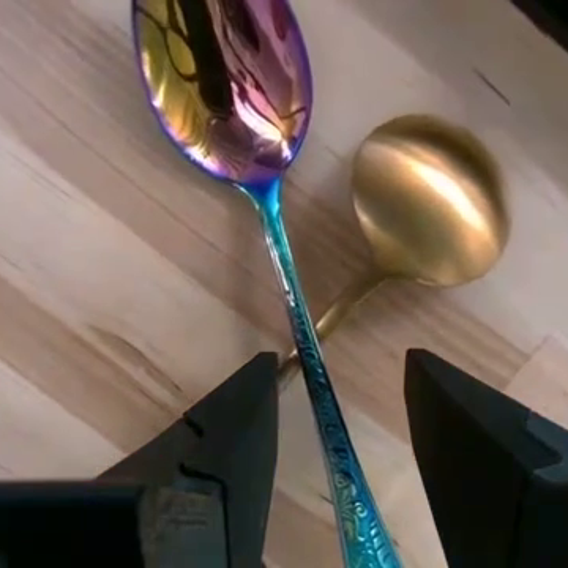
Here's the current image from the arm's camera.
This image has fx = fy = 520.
Prompt: To set a cup at the far left of the pair in the image, next to which object should it go, the iridescent purple spoon at pixel x=231, y=79 or the gold spoon at pixel x=428, y=196?
Response: The iridescent purple spoon

Prompt: Listing the gold spoon at pixel x=428, y=196 and the iridescent purple spoon at pixel x=231, y=79 by position from left to right, someone accidentally reversed the order. Which ended up last, the iridescent purple spoon at pixel x=231, y=79 or the gold spoon at pixel x=428, y=196?
Response: The iridescent purple spoon

